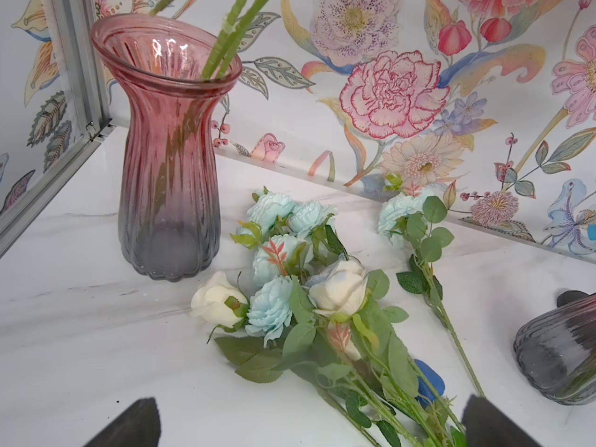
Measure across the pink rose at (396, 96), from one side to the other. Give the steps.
Actual size ~ 13.0 cm
Edge pixels: (377, 57), (415, 134)
Size in pixels = sqrt((415 - 377)**2 + (134 - 57)**2) = 86 px
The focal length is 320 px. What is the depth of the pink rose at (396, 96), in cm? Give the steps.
Depth = focal length * actual size / size in pixels = 320 * 13.0 / 86 = 48.4 cm
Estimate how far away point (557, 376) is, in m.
0.374
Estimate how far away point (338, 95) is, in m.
0.483
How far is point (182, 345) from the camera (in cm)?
30.7
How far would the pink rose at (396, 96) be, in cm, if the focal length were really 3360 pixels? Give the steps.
Depth = focal length * actual size / size in pixels = 3360 * 13.0 / 86 = 507.9 cm
